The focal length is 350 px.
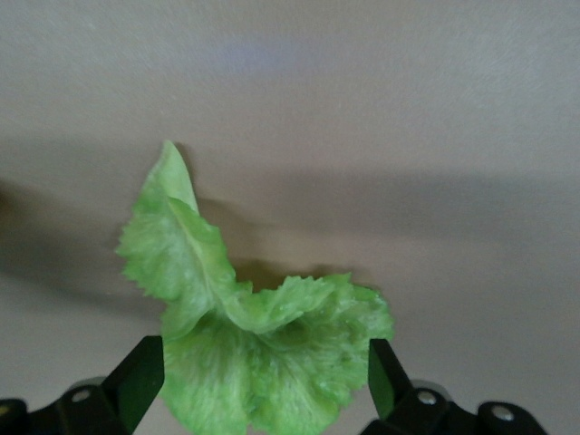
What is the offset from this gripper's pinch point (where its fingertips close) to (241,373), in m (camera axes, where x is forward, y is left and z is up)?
(0.015, 0.015, -0.020)

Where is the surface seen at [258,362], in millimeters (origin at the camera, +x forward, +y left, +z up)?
(183, 18, -75)

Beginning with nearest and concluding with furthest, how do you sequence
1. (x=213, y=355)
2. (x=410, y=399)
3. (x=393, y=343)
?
(x=410, y=399), (x=213, y=355), (x=393, y=343)

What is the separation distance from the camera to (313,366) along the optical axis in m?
0.187

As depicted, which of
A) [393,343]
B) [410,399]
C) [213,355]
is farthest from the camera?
[393,343]

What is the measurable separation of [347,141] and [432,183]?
4.7cm

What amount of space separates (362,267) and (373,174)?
0.161ft

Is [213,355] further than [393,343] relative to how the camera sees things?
No

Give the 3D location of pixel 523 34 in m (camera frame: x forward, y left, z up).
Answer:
(0.155, -0.103, 0.082)

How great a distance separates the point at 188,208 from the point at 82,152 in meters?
0.059

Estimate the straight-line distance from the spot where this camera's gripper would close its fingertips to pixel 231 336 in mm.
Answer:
26

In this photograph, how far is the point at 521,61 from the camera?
15.8cm

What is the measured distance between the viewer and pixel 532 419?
95 mm

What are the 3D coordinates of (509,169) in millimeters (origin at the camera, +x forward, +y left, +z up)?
(171, -107, 25)

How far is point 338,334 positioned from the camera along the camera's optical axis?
0.180 metres

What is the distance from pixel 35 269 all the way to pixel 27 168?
5.3 cm

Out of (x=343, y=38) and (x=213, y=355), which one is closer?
(x=343, y=38)

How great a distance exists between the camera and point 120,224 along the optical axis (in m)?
0.174

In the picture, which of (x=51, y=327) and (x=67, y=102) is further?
(x=51, y=327)

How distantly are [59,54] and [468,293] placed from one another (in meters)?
0.230

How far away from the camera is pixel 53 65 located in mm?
154

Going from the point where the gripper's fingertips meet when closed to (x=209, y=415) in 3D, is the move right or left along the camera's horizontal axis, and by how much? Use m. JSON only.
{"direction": "left", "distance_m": 0.031}

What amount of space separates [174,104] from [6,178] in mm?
90

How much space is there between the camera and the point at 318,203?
0.569 feet

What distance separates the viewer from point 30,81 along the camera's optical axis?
155 mm

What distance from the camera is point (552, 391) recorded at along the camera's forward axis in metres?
0.208

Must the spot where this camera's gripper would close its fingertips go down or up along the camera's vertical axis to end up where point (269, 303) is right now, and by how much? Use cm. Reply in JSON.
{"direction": "up", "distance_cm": 2.1}
